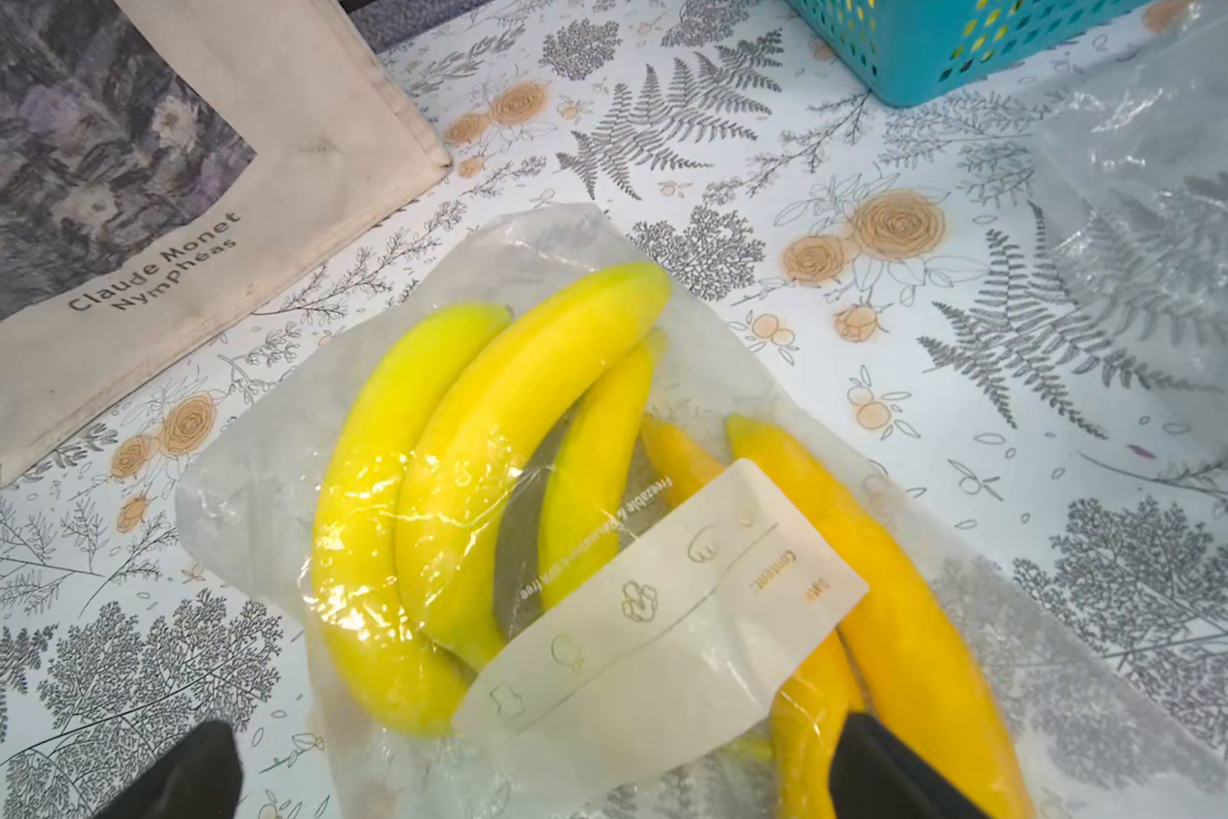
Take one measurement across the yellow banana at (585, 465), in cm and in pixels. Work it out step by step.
Actual span ~ 2.5 cm
Opposite edges: (556, 459), (627, 475)
Span in pixels = sqrt((627 - 556)**2 + (475 - 459)**2) = 73 px
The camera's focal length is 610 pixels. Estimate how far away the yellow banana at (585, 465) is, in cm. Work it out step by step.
Distance = focal length * actual span / span in pixels = 610 * 2.5 / 73 = 20.9 cm
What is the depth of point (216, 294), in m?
0.379
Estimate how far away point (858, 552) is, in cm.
19.3
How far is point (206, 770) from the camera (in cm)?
8.6
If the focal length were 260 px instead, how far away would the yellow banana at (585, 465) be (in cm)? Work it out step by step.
Distance = focal length * actual span / span in pixels = 260 * 2.5 / 73 = 8.9 cm
